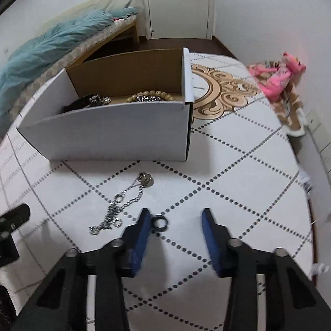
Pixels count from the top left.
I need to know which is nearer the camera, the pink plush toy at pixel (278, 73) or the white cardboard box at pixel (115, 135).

The white cardboard box.

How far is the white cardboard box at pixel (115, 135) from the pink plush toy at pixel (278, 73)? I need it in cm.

Around 75 centimeters.

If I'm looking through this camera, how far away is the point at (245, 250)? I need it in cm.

Around 6 centimeters.

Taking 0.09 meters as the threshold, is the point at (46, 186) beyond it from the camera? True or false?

True.

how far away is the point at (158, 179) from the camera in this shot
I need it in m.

Around 0.15 meters.

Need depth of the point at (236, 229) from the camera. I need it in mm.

Around 116 millimeters.

